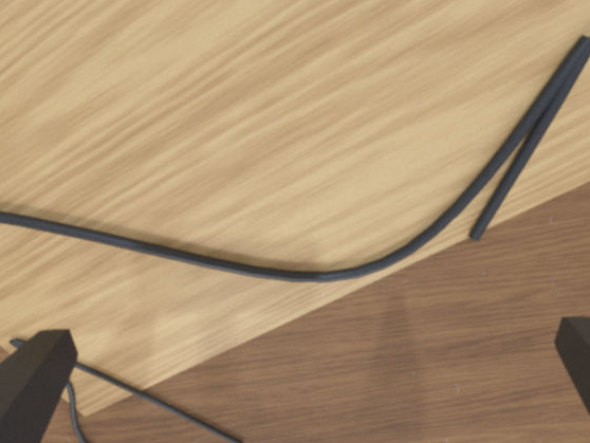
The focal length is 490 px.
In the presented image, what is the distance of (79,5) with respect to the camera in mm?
190

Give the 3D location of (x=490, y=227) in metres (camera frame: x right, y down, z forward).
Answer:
(0.094, 0.003, 0.234)

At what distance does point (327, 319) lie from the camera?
0.263m

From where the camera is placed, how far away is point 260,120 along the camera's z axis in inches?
8.26

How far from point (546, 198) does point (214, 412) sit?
0.729 feet

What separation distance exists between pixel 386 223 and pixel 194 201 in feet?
0.300

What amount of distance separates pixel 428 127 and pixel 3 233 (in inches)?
8.09

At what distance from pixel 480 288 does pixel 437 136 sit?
88mm

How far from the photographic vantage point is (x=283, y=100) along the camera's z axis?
0.206m

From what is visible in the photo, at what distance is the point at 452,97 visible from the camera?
20.3 cm

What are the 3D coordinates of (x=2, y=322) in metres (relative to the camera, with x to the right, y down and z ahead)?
(-0.156, 0.054, 0.267)

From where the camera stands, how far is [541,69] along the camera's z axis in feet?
0.645

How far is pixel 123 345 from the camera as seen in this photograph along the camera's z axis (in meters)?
0.274

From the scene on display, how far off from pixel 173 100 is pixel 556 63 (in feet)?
0.520

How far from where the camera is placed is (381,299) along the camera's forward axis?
0.839ft

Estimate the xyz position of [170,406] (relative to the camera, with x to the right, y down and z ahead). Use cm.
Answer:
(-7.4, 11.0, 29.4)

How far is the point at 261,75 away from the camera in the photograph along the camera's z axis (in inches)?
7.91
